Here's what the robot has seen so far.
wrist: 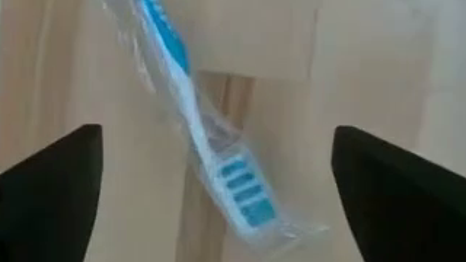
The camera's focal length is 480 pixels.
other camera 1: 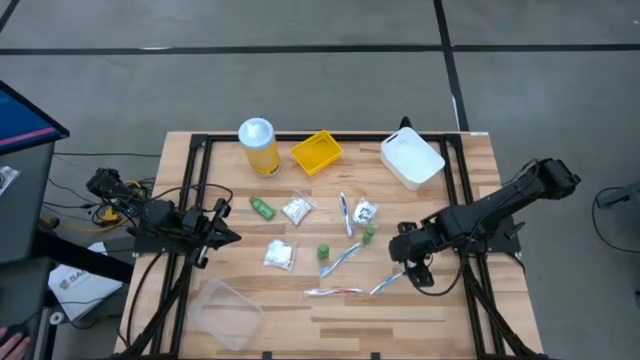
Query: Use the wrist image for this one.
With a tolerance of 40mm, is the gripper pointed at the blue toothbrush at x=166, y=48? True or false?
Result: True
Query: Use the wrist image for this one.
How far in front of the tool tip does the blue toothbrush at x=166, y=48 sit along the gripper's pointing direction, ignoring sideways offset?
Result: Approx. 83mm
